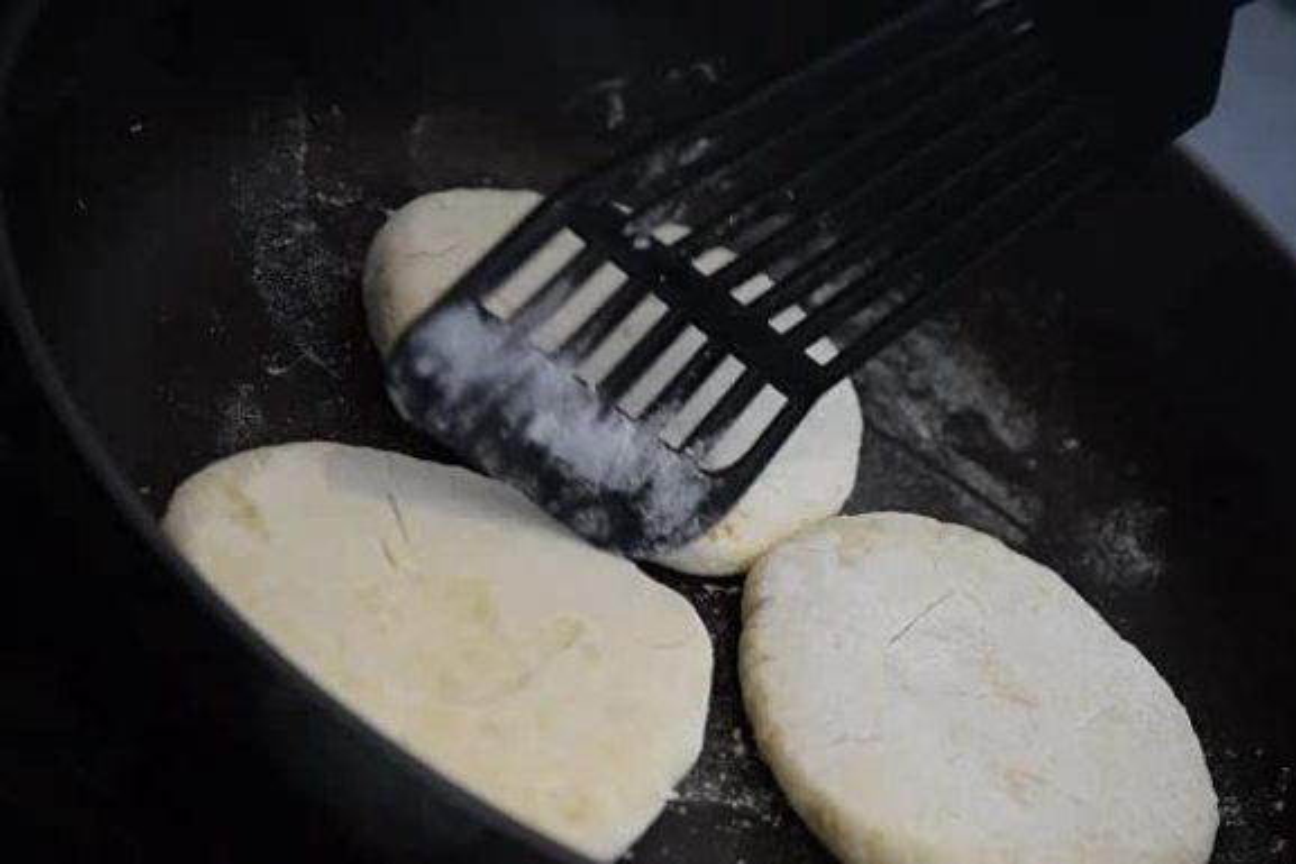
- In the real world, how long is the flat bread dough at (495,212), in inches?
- 3.9 inches.
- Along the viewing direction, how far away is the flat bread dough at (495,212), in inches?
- That's 25.2 inches.
